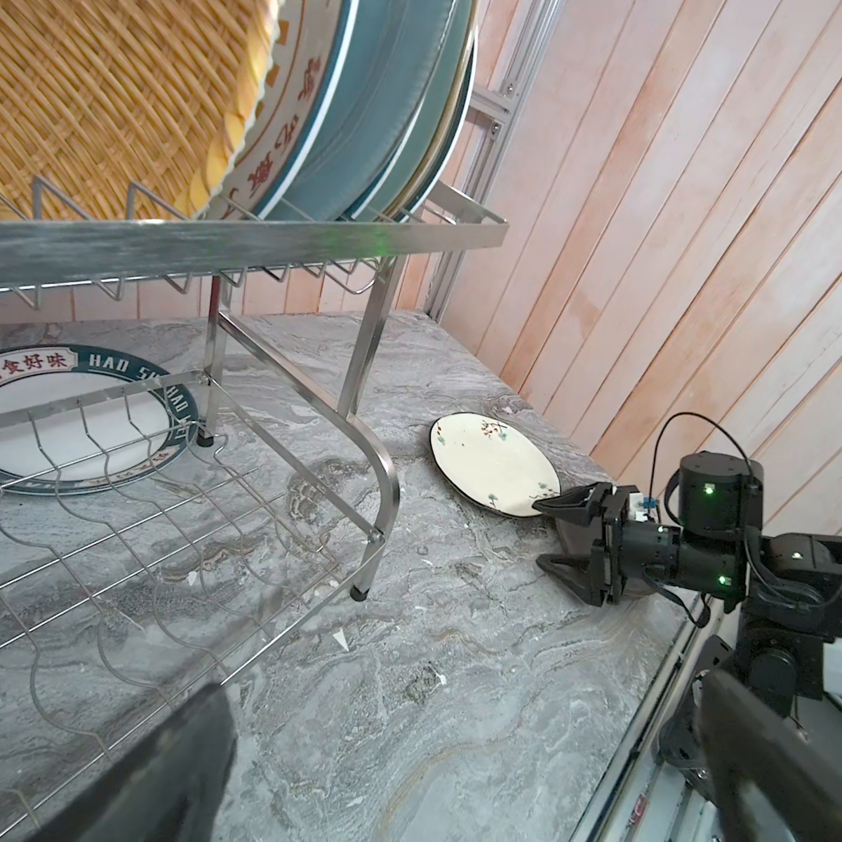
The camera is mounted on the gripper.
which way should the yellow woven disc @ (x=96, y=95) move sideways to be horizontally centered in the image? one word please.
right
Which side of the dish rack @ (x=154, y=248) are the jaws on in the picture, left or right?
right
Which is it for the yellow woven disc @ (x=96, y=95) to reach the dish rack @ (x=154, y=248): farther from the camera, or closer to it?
closer
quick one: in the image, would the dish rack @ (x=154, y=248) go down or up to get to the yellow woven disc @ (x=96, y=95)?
up
